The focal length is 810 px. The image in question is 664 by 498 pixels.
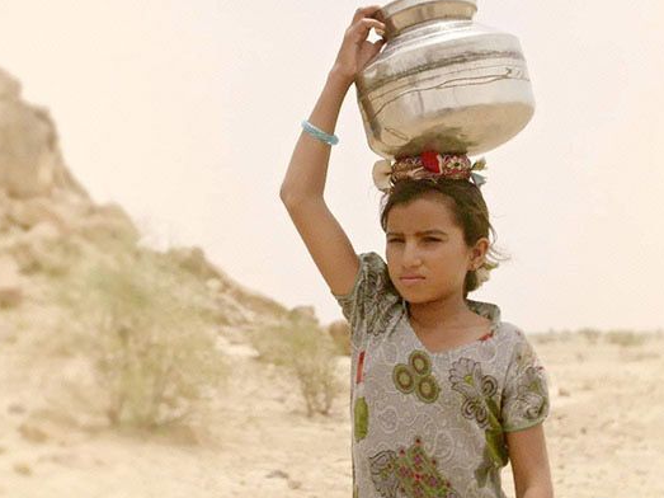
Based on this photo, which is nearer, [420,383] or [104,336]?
[420,383]

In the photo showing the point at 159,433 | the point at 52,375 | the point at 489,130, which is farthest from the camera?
the point at 52,375

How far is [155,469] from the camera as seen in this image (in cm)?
658

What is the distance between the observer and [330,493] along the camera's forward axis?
5884 millimetres

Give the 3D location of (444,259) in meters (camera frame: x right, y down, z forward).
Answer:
(0.23, 0.02, 1.69)

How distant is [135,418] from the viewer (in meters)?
7.60

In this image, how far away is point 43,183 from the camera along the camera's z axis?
23.2 m

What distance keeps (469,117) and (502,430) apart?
62 cm

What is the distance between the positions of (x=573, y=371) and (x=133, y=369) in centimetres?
827

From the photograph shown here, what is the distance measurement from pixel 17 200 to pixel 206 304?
12.2 metres

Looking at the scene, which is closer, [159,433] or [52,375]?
[159,433]

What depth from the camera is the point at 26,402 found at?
28.3 ft

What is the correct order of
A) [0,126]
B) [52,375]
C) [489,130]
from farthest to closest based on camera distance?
[0,126]
[52,375]
[489,130]

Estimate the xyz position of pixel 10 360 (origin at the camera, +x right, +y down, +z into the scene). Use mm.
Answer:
(-4168, 1444, 10307)

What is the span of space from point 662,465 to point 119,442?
4.60 meters

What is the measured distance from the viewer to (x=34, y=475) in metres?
6.07

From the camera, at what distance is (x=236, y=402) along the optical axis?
9446mm

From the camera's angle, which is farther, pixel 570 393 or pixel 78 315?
pixel 570 393

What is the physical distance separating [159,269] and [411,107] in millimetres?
7036

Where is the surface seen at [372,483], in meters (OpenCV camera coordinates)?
(0.08, 0.48, 1.69)

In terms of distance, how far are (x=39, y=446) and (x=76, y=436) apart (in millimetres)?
325

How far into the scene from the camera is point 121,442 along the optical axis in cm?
714

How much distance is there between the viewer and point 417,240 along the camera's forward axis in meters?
1.70
